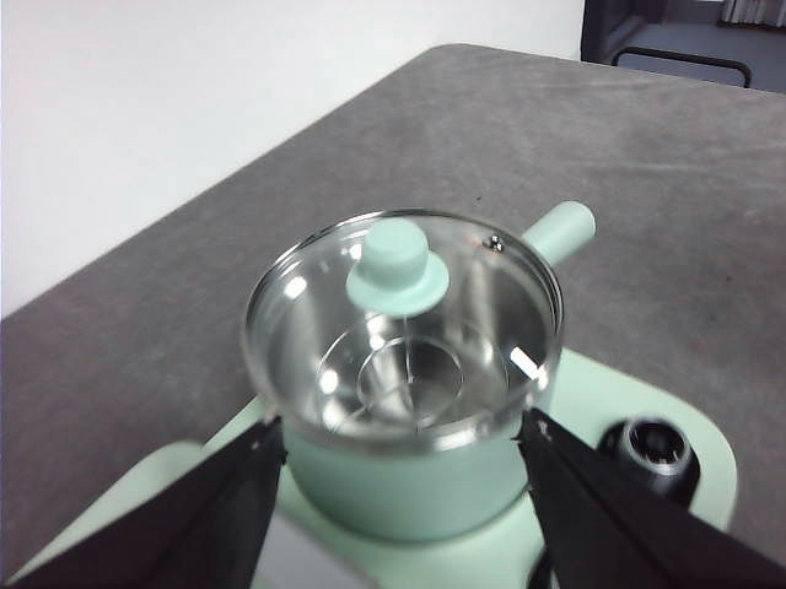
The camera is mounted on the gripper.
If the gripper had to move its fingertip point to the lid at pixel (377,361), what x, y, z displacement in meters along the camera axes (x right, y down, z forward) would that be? (-0.016, 0.011, 0.221)
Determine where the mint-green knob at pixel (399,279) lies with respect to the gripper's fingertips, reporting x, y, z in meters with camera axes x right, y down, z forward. (-0.002, -0.037, 0.127)
